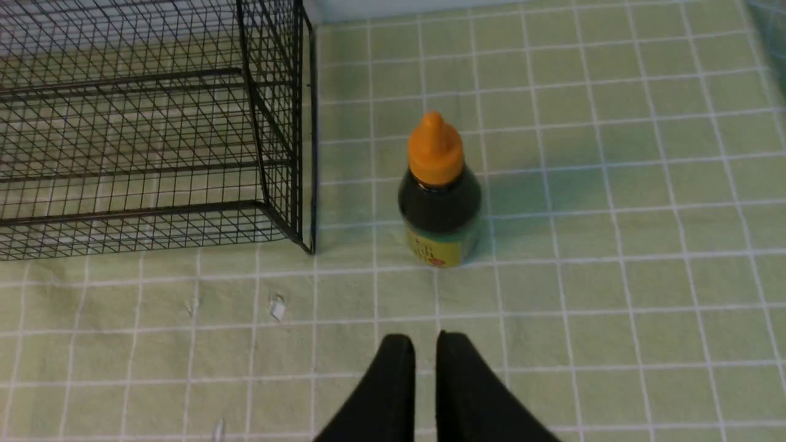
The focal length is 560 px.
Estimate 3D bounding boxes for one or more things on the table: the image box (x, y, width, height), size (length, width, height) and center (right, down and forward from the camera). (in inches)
1. bottle with orange cap: [399, 112, 82, 155], [2.0, 1.5, 6.9], [1.3, -0.2, 14.7] in

